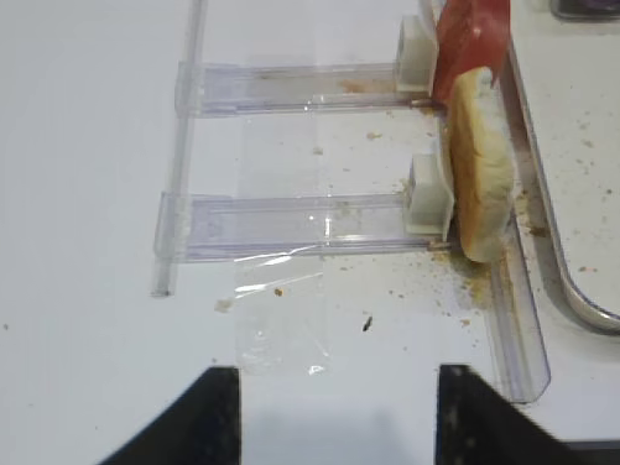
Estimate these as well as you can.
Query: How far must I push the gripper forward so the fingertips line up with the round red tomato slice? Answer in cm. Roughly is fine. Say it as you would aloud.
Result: twenty-three centimetres
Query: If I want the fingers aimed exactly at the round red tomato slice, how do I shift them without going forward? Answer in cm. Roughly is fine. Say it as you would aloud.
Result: right: seven centimetres, up: seven centimetres
